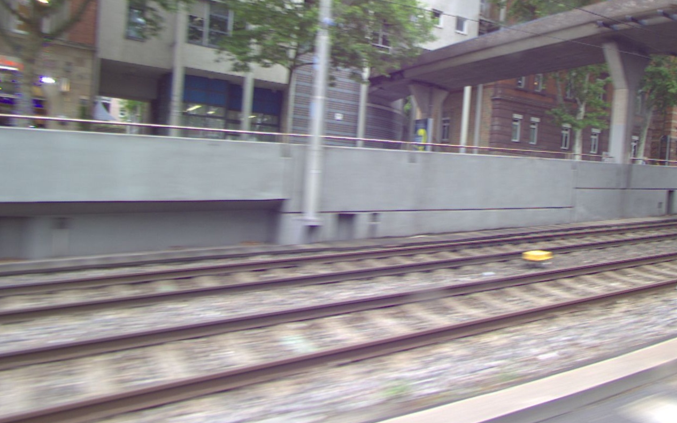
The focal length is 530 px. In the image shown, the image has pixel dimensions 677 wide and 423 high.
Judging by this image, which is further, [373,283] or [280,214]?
[280,214]

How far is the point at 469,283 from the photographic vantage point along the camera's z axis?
8.06 meters

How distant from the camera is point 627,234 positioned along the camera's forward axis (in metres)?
12.8

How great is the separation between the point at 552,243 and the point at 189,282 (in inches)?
297

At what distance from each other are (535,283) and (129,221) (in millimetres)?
7923

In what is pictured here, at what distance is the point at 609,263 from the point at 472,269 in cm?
282

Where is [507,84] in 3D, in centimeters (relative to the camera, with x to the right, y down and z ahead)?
(1209, -871, 3643)

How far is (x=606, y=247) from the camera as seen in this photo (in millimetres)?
11729

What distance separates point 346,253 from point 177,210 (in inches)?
145

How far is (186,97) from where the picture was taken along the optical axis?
29.6 metres

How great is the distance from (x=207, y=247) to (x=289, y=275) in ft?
10.2

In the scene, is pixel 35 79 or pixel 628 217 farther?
pixel 35 79

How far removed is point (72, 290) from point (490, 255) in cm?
738

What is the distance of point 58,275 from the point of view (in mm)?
9413

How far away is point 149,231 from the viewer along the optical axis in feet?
37.2

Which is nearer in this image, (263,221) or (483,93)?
(263,221)

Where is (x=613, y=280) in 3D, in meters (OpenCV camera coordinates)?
(4.86, 1.17, 8.97)

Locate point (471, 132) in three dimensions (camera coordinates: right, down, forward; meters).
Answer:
(9.84, -5.56, 37.82)

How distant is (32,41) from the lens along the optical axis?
1994 cm

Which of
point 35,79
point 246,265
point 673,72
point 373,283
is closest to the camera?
point 373,283

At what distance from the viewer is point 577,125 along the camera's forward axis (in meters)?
32.6

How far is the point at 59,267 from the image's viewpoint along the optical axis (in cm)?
972

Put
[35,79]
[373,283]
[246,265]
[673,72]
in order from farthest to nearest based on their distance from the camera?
[673,72]
[35,79]
[246,265]
[373,283]
